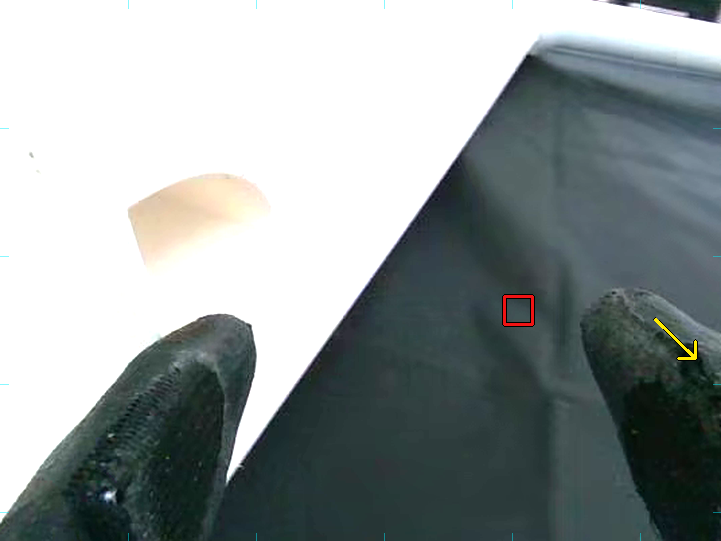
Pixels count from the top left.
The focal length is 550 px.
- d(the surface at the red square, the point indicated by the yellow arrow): 7 in
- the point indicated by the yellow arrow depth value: 3 in
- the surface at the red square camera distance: 10 in
